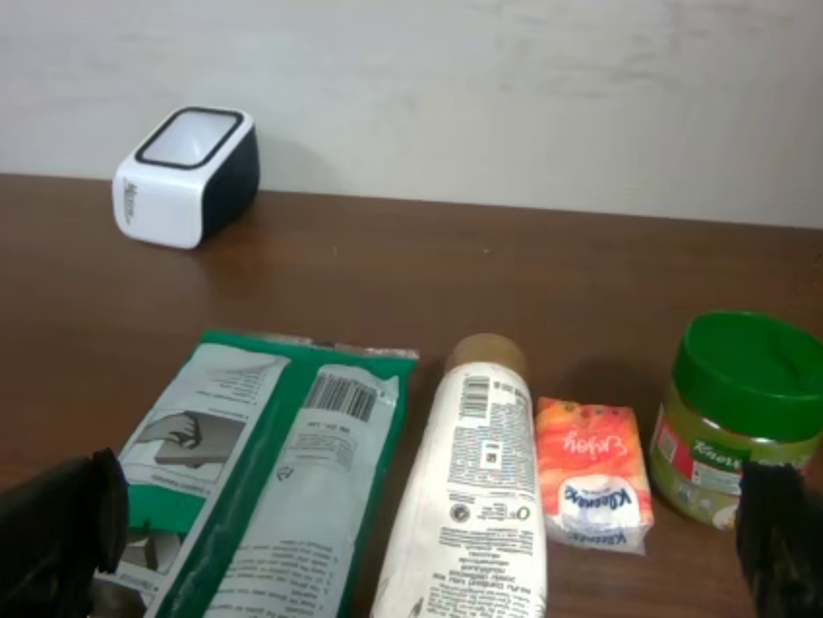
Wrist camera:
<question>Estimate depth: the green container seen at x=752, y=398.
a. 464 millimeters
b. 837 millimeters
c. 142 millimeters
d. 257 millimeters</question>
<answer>d</answer>
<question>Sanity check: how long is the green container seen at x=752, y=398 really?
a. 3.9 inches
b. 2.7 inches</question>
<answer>a</answer>
